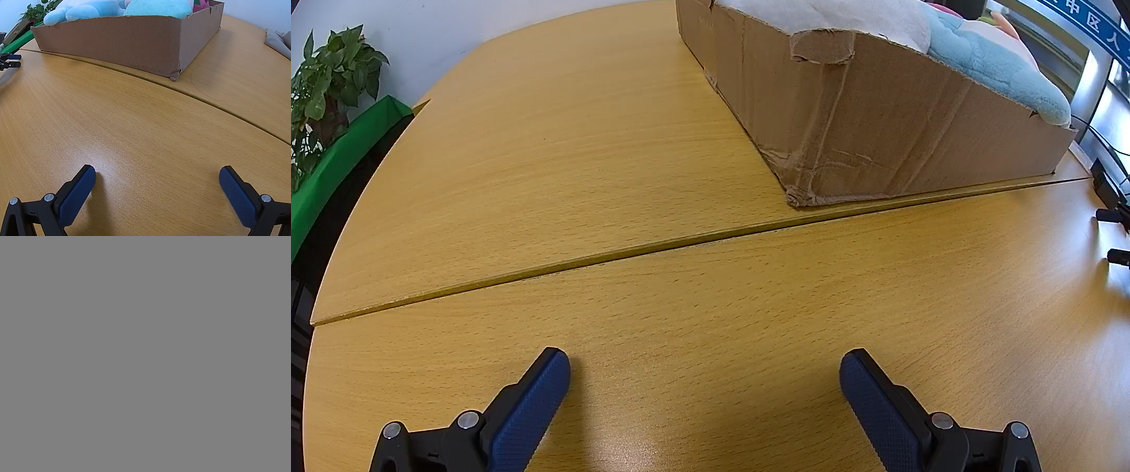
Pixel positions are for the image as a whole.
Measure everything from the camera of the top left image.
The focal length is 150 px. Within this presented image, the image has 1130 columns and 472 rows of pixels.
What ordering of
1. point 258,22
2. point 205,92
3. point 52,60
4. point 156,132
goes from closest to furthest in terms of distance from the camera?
point 156,132, point 205,92, point 52,60, point 258,22

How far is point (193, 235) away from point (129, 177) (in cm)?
7.2

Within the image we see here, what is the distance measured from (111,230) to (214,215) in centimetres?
8.4

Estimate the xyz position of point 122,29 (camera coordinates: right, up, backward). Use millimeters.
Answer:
(-31, 113, -162)

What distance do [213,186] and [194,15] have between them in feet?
0.61

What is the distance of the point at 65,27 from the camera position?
208 mm

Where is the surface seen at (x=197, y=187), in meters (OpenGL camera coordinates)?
(0.042, -0.057, -0.105)

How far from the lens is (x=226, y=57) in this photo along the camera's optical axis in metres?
0.23

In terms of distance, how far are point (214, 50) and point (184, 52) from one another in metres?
0.13

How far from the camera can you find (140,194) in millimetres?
106

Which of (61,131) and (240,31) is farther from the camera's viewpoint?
(240,31)

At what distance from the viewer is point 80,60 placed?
24.7 centimetres

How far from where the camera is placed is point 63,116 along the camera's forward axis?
16.2cm

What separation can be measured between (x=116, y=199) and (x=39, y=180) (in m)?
0.09

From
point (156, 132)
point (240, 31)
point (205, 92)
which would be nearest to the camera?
point (156, 132)

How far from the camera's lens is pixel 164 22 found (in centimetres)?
13.0

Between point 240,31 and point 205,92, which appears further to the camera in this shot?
point 240,31

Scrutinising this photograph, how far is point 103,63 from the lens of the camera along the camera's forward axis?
0.23 meters

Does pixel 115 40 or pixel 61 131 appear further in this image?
pixel 115 40

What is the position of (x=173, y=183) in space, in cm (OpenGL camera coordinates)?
(2.2, -5.3, -11.0)

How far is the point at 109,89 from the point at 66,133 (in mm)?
77

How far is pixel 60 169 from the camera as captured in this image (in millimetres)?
122

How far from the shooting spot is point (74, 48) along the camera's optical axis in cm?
24.6
